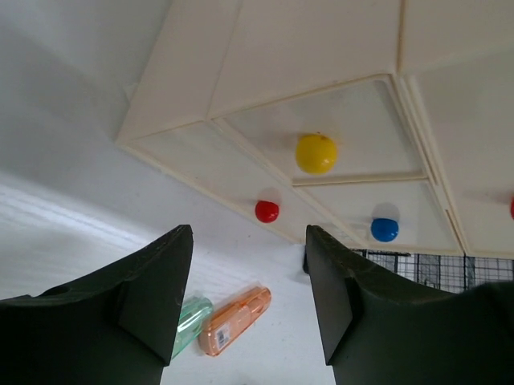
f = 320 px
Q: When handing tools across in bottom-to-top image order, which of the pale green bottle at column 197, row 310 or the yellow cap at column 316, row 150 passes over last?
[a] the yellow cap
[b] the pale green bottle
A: [a]
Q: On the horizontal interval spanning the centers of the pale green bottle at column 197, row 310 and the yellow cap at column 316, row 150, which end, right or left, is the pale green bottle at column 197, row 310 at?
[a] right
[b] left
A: [b]
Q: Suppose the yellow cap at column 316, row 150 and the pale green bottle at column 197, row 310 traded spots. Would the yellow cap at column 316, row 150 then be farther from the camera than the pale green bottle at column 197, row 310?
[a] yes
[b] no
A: [a]
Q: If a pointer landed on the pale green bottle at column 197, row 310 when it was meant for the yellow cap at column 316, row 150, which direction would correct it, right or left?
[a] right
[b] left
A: [a]
